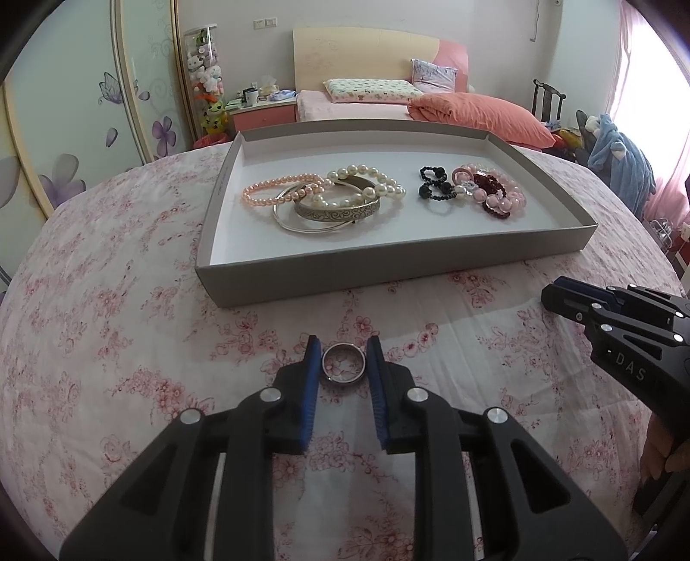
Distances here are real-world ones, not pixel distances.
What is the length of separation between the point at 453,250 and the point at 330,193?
11.7cm

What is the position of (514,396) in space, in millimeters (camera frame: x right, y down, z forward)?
(91, 61, 110)

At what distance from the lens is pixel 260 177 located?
23.3 cm

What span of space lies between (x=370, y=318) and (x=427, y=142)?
257 millimetres

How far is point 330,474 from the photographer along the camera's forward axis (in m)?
0.091

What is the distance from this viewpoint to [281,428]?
66 mm

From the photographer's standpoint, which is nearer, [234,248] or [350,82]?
[234,248]

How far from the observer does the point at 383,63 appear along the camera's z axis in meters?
1.534

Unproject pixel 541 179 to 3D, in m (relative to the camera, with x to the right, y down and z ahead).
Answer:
(0.226, -0.116, 0.223)

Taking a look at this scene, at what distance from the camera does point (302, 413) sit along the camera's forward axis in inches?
2.80

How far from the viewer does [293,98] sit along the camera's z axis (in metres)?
1.514

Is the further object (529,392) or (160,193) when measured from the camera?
(160,193)

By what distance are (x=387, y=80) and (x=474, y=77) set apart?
0.983 m

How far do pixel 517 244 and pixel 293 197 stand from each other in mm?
161

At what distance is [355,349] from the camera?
12.7 cm

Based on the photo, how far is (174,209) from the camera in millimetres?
205

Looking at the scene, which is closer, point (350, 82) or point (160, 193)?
point (160, 193)
